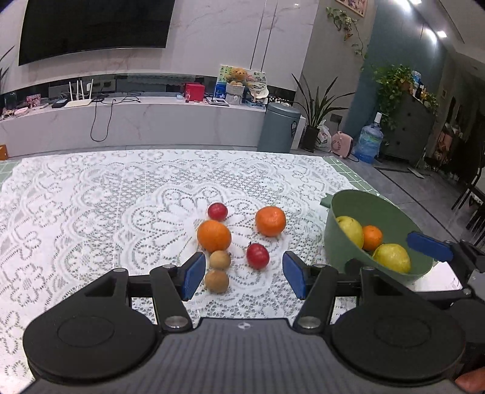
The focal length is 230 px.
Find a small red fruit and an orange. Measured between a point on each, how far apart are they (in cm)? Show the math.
Small red fruit: pixel (256, 253), depth ≈ 28.2 cm
Orange: pixel (214, 237), depth ≈ 27.8 cm
Offset across the image ≈ 5.7 cm
Depth offset = 28.2 − 27.8 = 0.4 cm
Distance = √(offset across the image² + depth offset²) = √(5.7² + 0.4²) = 5.7 cm
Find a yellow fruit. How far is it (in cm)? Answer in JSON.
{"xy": [393, 256], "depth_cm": 27.8}
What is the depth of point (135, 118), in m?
1.325
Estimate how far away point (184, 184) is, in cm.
41.9
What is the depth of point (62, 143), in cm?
118.3
